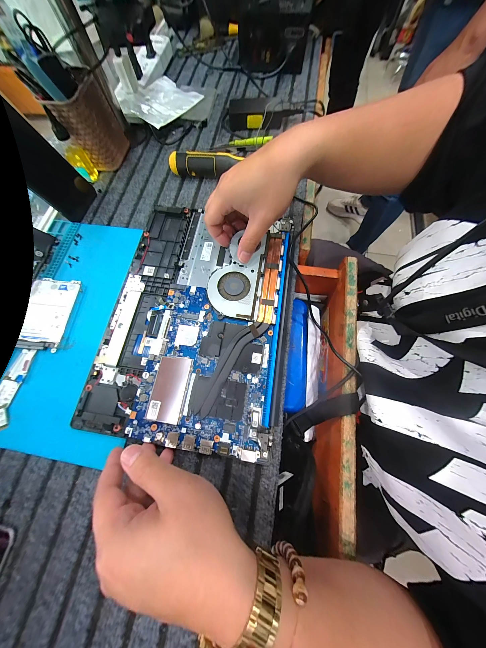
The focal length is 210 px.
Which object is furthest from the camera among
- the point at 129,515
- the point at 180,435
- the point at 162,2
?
the point at 162,2

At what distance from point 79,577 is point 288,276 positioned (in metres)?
0.42

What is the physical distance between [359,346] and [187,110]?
1.925ft

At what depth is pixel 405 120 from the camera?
230mm

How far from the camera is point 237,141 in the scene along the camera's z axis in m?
0.41

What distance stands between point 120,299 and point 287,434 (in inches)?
13.21

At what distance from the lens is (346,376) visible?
10.72 inches

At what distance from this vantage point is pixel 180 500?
0.496 ft

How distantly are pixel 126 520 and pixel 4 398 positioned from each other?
0.865 feet

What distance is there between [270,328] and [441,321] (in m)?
0.17

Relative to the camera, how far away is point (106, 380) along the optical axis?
26.8cm

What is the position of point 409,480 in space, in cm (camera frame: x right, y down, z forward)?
(14.9, 14.1, 18.5)

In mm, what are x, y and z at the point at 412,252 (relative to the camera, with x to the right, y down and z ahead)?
(218, -92, 265)

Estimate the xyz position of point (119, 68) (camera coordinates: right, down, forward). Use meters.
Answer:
(-0.252, -0.522, 0.421)

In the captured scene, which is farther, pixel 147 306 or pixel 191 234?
pixel 191 234

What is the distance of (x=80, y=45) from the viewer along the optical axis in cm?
33.1

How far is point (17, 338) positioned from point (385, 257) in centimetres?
155.1

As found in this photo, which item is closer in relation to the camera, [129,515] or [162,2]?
[129,515]

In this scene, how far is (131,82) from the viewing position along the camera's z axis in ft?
1.47

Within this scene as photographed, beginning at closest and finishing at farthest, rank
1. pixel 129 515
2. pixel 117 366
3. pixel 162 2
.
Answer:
pixel 129 515 < pixel 117 366 < pixel 162 2

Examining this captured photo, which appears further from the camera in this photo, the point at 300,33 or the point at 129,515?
the point at 300,33

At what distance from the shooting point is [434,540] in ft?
0.55

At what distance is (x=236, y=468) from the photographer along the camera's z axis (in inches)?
9.54
